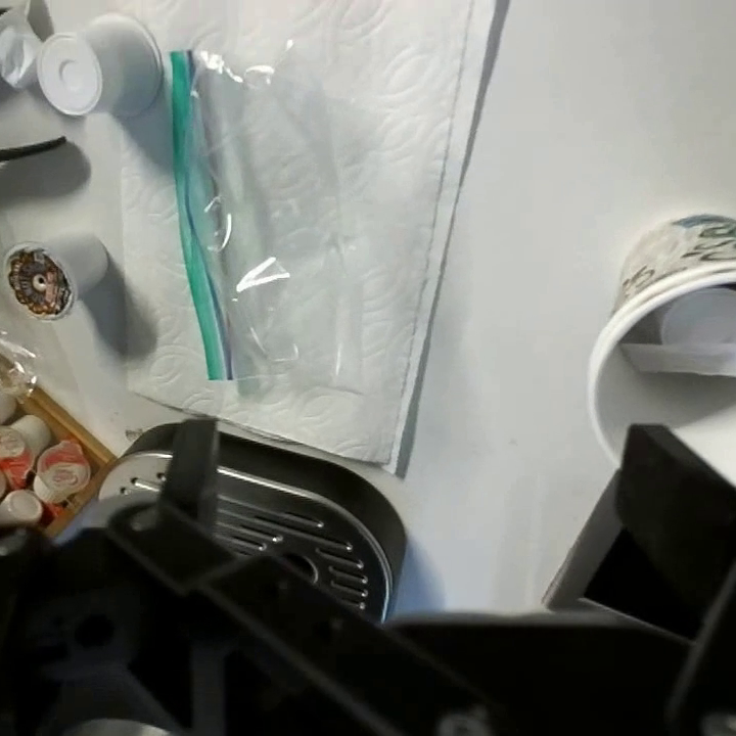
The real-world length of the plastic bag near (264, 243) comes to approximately 6.6 inches.
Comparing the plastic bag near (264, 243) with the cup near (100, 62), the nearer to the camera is the cup.
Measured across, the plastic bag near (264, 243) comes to 3.4 inches.
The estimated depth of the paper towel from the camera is 13.5 inches.
